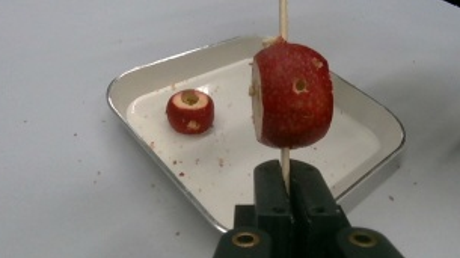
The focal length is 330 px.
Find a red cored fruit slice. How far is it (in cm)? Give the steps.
Location: (189, 104)
Edge pixels: (166, 111), (213, 111)
Apparent size = 213 - 166 = 47 px
Actual size: about 2.8 cm
Distance = focal length * actual size / apparent size = 330 * 2.8 / 47 = 19.7 cm
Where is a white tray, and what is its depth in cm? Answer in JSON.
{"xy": [210, 160], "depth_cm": 19.1}
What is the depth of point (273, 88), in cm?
7.7
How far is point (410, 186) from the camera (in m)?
0.206
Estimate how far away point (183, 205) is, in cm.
17.2
